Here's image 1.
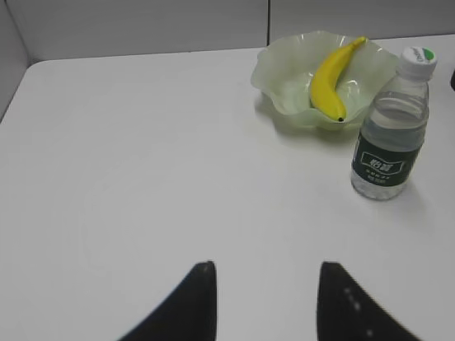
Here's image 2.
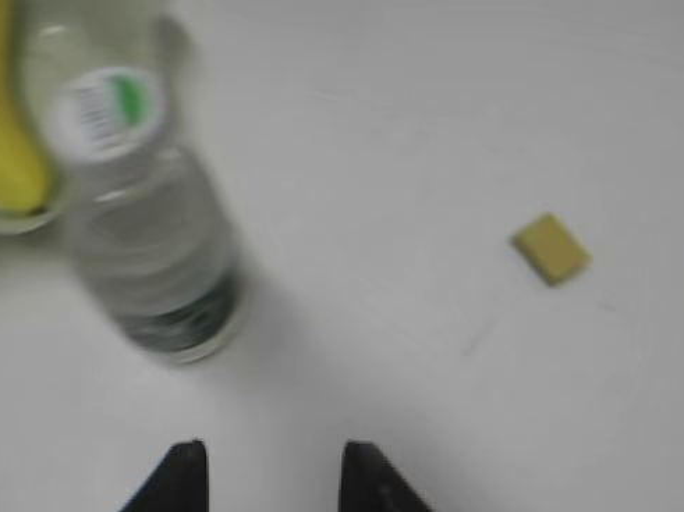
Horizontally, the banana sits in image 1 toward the right.
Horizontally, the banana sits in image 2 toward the left.
